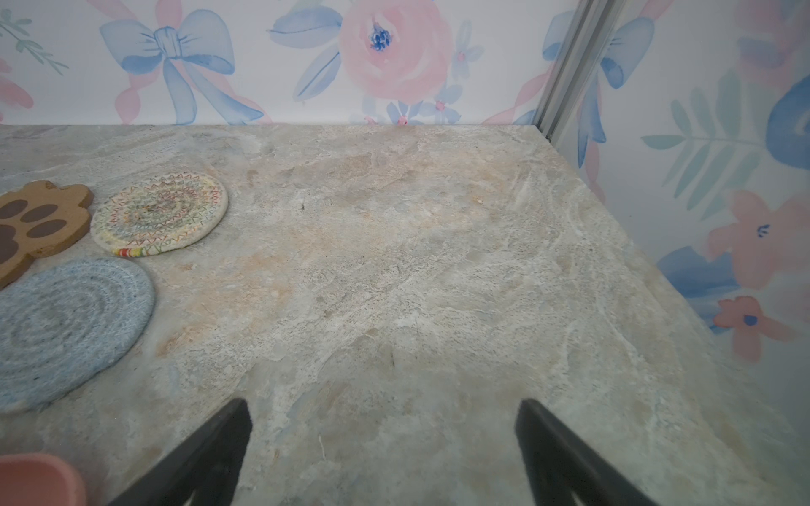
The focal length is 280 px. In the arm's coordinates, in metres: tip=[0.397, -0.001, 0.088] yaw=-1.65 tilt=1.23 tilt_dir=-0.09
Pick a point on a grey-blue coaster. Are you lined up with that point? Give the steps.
Grey-blue coaster: pixel (74, 313)
Going straight down, the gripper lands at: (375, 462)
Gap right in the picture ≈ -0.200 m
Gap up in the picture ≈ 0.076 m
Picture right, in the arm's axes = (cos(yaw), sin(yaw)) = (cos(-1.65), sin(-1.65)) = (-0.079, -0.997)
Picture up, in the arm's axes = (-sin(yaw), cos(yaw)) = (0.997, -0.079)
Move = gap right × picture right + gap up × picture up = -0.200 × (-0.079, -0.997) + 0.076 × (0.997, -0.079) = (0.092, 0.193) m
Goal = tip + move = (0.397, -0.001) + (0.092, 0.193) = (0.489, 0.192) m
Distance to move = √(0.092² + 0.193²) = 0.214 m
Lined up (within 0.02 m)? 0.214 ≥ 0.02, so no
